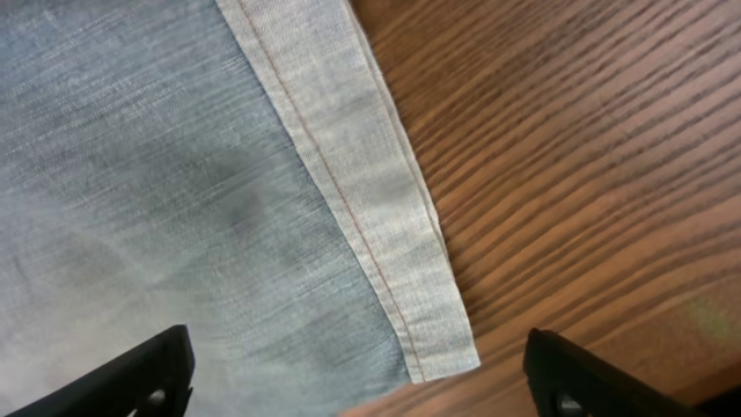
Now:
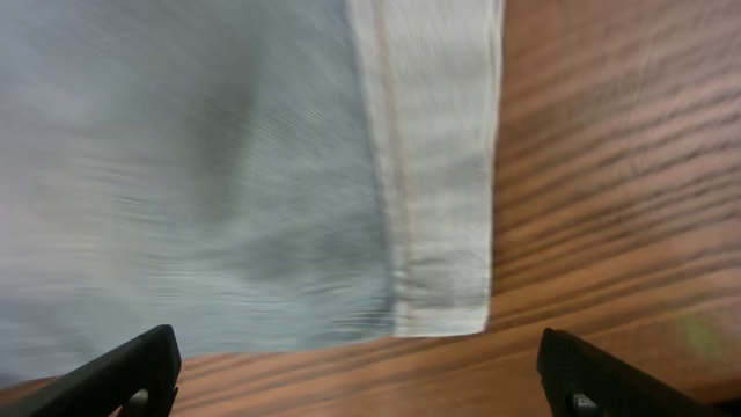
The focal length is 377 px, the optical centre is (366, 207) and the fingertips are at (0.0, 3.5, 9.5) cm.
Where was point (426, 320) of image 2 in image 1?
[432, 365]
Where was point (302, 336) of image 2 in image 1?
[343, 398]
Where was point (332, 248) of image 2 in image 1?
[346, 327]
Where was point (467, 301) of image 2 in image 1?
[457, 345]
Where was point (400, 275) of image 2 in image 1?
[402, 335]
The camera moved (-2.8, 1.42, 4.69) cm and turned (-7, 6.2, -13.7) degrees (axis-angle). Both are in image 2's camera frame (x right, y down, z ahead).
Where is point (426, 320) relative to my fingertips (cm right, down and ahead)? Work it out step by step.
Match in image 1: (432, 365)
Lens distortion: small
With the camera's turn undone = (432, 365) rotated by (7, -6.2, 13.7) degrees = (357, 318)
Disparity in x = 357 − 426 = -69 px
Pixels from centre = 357 − 366 = -9 px
Depth = (focal length × move right − pixels from centre × move ahead) ÷ disparity = (377 × (-2.8) − (-9) × 4.69) ÷ (-69) = (-1055.6 − (-42.21)) ÷ (-69) = -1013.39 ÷ (-69) = 14.7 cm
Right of the camera = (x − centre x) × depth ÷ focal length = (426 − 366) × 14.7 ÷ 377 = 2.3 cm
Down from the camera = (y − centre y) × depth ÷ focal length = (320 − 207) × 14.7 ÷ 377 = 4.4 cm
From the fingertips = (right, down, depth) − fingertips = (2.3, 4.4, 14.7) − (0.0, 3.5, 9.5) = (2.3, 0.9, 5.2) cm
Is that point where the fingertips would close? no
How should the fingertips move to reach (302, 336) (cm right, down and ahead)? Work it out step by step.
Match in image 1: (343, 398)
Lens distortion: small
With the camera's turn undone = (343, 398) rotated by (7, -6.2, 13.7) degrees = (266, 331)
Disparity in x = 266 − 302 = -36 px
Pixels from centre = 266 − 366 = -100 px
Depth = (focal length × move right − pixels from centre × move ahead) ÷ disparity = (377 × (-2.8) − (-100) × 4.69) ÷ (-36) = (-1055.6 − (-469)) ÷ (-36) = -586.6 ÷ (-36) = 16.3 cm
Right of the camera = (x − centre x) × depth ÷ focal length = (302 − 366) × 16.3 ÷ 377 = -2.8 cm
Down from the camera = (y − centre y) × depth ÷ focal length = (336 − 207) × 16.3 ÷ 377 = 5.6 cm
From the fingertips = (right, down, depth) − fingertips = (-2.8, 5.6, 16.3) − (0.0, 3.5, 9.5) = (-2.8, 2.1, 6.8) cm
Is that point where the fingertips would close? no
